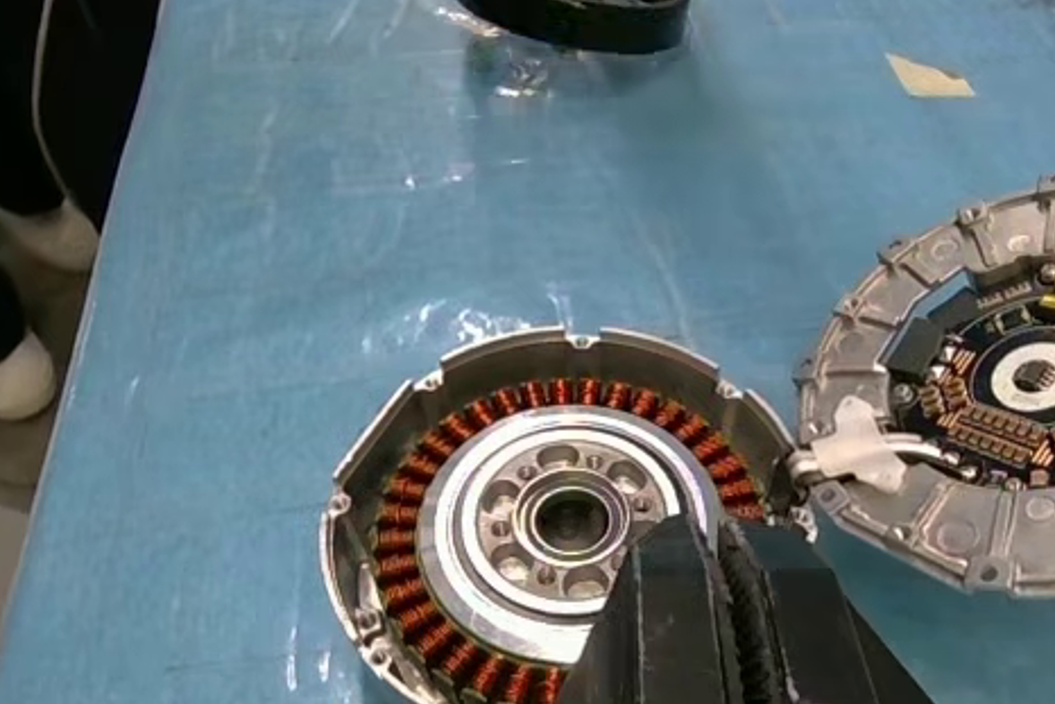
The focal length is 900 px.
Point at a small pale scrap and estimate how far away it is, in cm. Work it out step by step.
Pixel: (922, 80)
Endpoints: (895, 72), (973, 96)
Apparent size = sqrt((973 - 895)**2 + (96 - 72)**2) = 82 px
Physical size ~ 3.0 cm
Depth = focal length * physical size / apparent size = 900 * 3.0 / 82 = 32.9 cm
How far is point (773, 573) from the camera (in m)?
0.083
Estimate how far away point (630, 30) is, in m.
0.321
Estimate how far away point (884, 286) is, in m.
0.203
